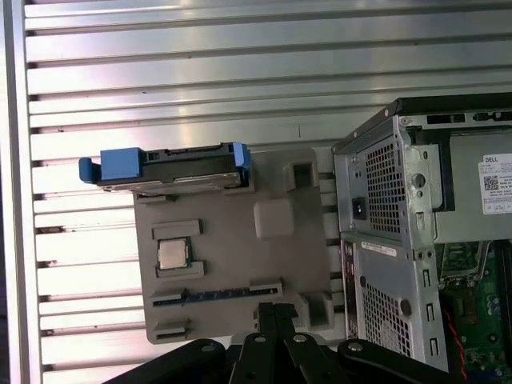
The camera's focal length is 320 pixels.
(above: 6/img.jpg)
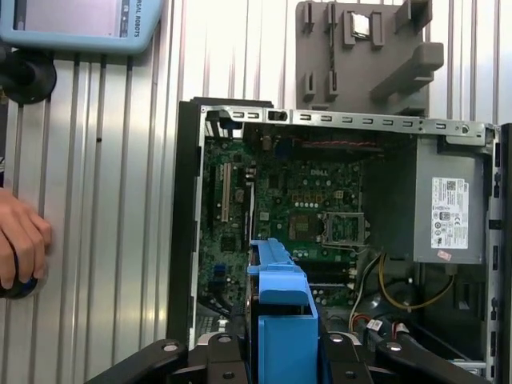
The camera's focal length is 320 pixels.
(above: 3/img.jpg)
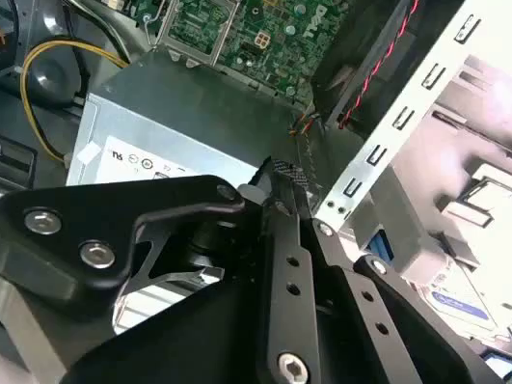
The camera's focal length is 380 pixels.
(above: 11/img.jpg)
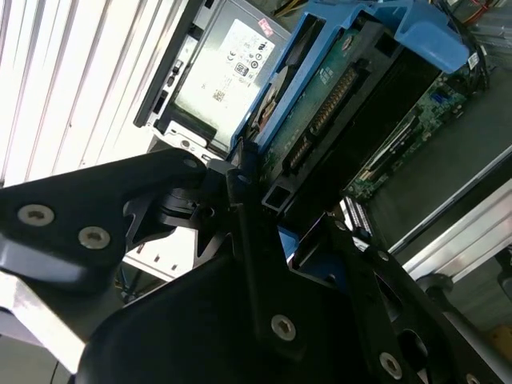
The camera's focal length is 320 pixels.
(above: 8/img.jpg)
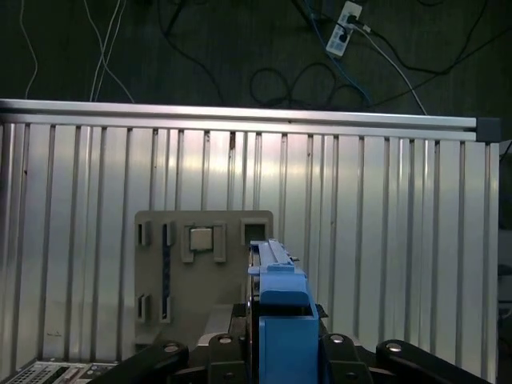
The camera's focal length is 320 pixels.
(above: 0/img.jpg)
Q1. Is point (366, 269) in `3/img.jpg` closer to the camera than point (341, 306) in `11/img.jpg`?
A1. Nope.

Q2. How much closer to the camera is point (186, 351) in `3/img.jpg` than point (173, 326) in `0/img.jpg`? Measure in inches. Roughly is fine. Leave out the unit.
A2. 14

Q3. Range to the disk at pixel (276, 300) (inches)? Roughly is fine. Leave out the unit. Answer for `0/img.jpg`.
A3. 5

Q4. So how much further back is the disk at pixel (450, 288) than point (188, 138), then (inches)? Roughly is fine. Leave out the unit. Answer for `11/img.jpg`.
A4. 5

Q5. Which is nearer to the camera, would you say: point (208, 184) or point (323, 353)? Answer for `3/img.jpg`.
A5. point (323, 353)

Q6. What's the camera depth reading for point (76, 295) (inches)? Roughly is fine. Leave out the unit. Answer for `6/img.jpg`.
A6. 15

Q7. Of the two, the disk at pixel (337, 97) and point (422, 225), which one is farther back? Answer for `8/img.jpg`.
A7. point (422, 225)

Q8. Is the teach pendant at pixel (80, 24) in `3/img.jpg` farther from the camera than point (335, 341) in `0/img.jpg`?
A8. Yep.

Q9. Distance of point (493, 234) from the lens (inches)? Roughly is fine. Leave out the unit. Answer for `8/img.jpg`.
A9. 23

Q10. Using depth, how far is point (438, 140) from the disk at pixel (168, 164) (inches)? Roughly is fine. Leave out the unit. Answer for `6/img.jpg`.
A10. 7

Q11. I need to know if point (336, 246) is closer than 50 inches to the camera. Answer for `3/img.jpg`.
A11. Yep.

